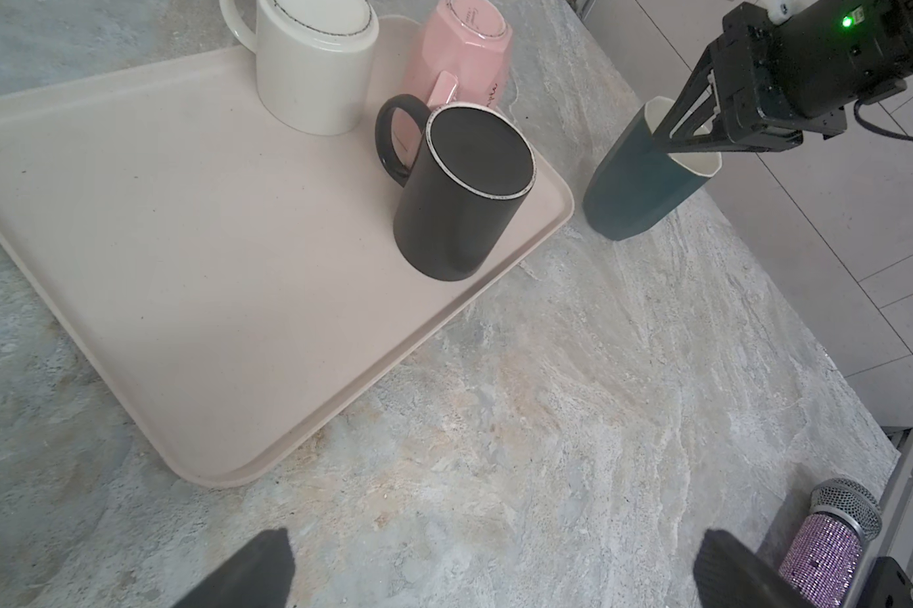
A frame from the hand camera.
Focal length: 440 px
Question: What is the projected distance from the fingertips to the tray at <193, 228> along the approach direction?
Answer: 8.4 in

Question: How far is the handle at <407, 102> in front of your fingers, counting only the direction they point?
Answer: 10.6 in

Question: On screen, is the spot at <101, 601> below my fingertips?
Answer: yes

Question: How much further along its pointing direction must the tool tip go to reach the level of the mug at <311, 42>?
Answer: 10.8 in

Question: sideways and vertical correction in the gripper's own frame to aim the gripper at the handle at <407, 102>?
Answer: 2.5 in to the left, then 2.4 in up

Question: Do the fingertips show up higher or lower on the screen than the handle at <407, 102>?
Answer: lower

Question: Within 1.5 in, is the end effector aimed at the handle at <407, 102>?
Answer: no

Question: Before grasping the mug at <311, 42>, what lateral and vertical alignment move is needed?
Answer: 4.9 in to the left, then 3.8 in up

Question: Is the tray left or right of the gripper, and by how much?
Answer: 7.8 in to the left

